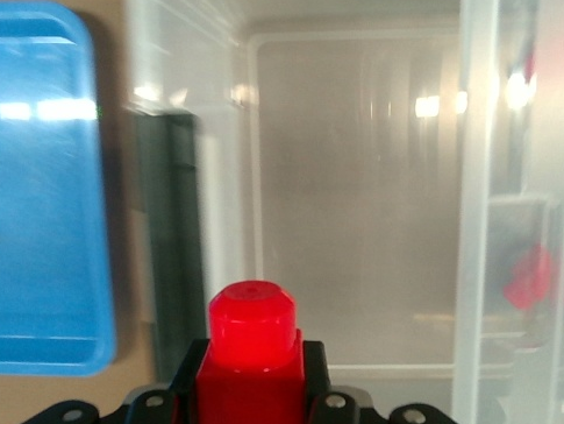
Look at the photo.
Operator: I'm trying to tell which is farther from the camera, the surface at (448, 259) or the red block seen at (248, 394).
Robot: the surface at (448, 259)
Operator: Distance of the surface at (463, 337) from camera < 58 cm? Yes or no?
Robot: yes
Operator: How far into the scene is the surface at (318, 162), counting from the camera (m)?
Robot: 0.395 m
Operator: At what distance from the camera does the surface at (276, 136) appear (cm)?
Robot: 39.3 cm
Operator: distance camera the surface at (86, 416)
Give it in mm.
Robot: 111 mm
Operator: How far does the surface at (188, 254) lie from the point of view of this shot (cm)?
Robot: 24.5 cm
